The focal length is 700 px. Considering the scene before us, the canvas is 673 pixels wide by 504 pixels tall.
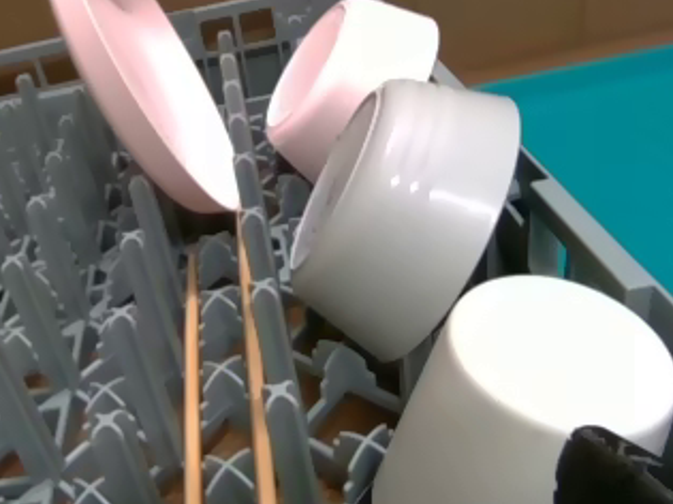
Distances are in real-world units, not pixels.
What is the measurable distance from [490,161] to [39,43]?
43.4cm

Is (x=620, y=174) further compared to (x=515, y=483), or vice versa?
(x=620, y=174)

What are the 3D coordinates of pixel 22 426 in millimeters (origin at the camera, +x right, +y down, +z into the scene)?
(-123, 69, 261)

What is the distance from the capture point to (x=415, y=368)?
27.3 cm

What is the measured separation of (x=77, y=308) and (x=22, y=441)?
0.359 feet

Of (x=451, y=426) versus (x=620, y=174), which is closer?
(x=451, y=426)

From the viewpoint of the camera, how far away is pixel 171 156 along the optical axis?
31.2 centimetres

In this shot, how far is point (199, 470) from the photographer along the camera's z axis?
0.270m

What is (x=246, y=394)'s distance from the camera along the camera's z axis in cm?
29.9

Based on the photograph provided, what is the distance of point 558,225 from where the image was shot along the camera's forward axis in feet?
0.829

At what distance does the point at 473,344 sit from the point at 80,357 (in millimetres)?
227

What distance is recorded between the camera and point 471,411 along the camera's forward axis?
184 mm

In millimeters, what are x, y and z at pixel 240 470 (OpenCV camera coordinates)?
(-37, 82, 262)

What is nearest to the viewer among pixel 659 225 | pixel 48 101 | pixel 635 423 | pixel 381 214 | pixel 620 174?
pixel 635 423

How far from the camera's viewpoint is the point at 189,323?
34.5 centimetres

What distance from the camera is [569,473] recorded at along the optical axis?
102 millimetres

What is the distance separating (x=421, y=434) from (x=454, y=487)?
1.7cm

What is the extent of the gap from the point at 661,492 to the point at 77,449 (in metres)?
0.264

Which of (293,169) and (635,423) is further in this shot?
(293,169)

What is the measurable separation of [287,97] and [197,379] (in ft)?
0.576

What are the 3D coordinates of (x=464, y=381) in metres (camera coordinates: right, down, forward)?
(0.031, 0.032, 0.185)

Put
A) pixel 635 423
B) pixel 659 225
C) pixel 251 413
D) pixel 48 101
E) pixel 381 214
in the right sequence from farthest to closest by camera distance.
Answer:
pixel 48 101, pixel 659 225, pixel 251 413, pixel 381 214, pixel 635 423

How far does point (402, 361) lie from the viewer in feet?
0.900
